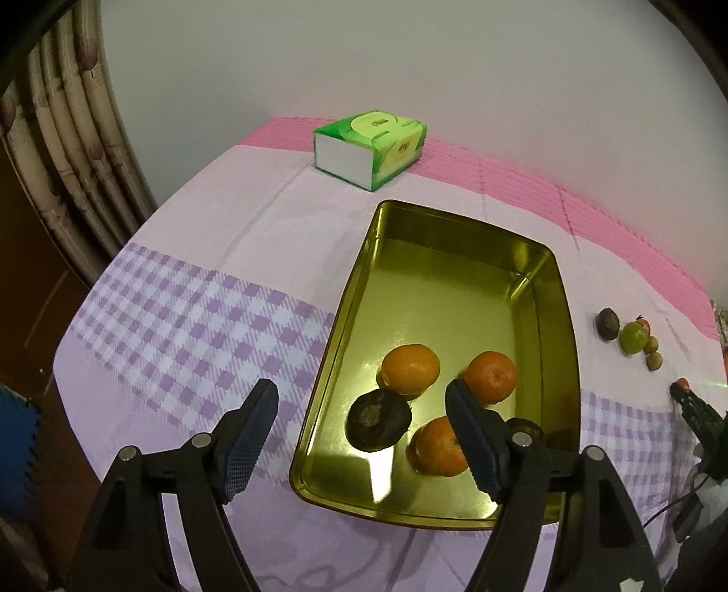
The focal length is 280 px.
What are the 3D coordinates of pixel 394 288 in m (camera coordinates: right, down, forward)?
(0.027, -0.018, 0.238)

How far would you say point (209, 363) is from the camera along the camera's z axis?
192 millimetres

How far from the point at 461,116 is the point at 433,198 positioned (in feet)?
0.678

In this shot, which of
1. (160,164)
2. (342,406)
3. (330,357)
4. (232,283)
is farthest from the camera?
(160,164)

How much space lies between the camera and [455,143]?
413mm

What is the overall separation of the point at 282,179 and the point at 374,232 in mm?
173

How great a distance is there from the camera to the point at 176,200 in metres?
0.303

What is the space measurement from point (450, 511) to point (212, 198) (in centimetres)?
40.6

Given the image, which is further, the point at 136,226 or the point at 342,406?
the point at 136,226

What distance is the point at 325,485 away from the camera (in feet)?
0.504

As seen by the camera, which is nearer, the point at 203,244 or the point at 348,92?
the point at 203,244

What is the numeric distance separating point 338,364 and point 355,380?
0.66 inches

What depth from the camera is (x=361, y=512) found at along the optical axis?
0.378ft

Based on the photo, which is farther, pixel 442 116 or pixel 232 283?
pixel 442 116

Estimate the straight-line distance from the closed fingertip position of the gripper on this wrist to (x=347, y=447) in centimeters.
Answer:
6.8

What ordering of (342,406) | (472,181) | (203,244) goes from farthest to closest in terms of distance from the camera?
(472,181) > (203,244) > (342,406)

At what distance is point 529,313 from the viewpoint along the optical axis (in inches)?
9.25

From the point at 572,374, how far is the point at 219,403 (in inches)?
10.13

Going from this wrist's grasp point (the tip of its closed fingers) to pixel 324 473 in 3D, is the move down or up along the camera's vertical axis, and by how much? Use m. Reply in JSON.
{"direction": "down", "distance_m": 0.071}

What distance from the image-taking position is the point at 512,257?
0.800 feet

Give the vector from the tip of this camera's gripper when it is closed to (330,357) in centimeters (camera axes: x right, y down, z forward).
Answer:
(-1.8, -0.7, 2.7)

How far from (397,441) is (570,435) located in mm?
122

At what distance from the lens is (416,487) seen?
0.156m

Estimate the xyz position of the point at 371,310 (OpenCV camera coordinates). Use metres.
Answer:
(0.008, 0.001, 0.225)

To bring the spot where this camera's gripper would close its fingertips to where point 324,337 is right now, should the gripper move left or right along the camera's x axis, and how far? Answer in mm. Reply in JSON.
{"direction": "left", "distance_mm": 29}

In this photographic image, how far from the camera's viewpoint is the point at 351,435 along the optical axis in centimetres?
16.3

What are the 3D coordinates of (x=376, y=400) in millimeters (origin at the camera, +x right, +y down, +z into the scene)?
(8, 55, 164)
